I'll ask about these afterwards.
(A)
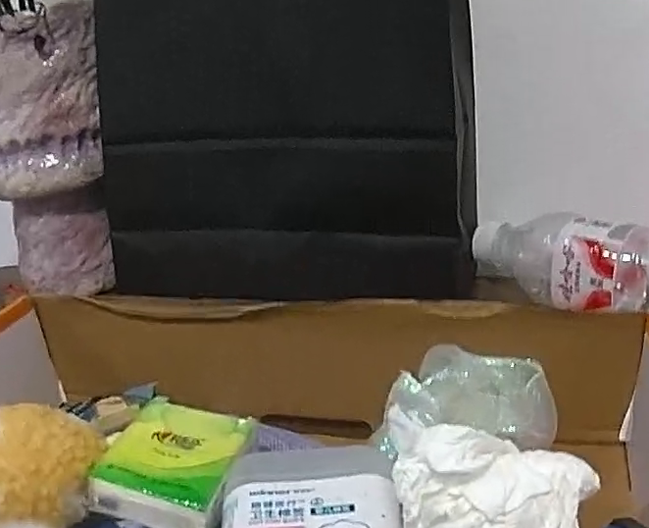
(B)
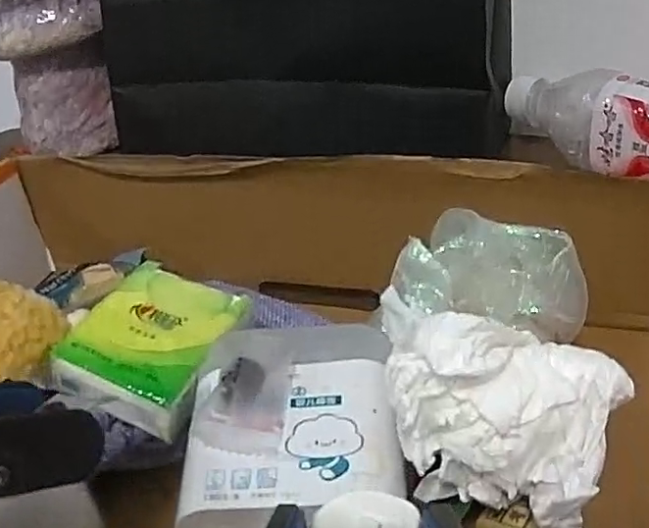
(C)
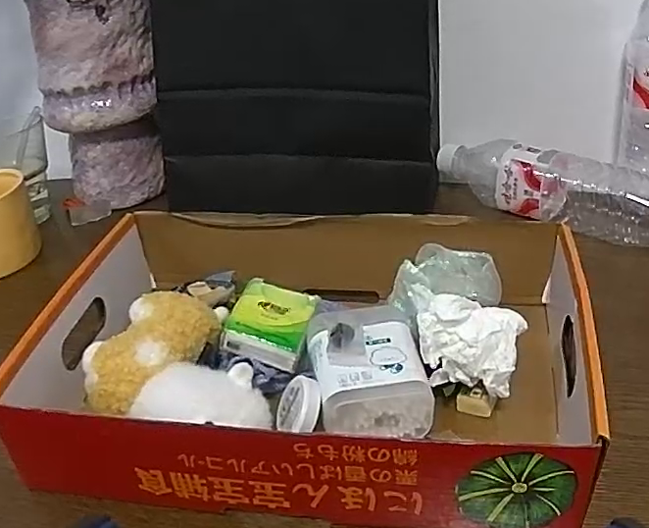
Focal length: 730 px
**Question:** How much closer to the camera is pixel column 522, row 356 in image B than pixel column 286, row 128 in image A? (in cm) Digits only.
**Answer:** 28.9

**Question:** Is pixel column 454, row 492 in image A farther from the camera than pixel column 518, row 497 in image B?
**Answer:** yes

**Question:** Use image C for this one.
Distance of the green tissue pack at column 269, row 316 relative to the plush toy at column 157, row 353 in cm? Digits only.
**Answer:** 8.2

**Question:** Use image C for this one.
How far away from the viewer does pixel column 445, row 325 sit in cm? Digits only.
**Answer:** 41.1

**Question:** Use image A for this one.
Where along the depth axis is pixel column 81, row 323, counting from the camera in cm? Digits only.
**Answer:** 38.8

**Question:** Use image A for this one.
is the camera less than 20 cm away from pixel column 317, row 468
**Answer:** no

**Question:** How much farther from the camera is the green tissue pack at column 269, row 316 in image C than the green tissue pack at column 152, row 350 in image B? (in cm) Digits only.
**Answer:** 22.5

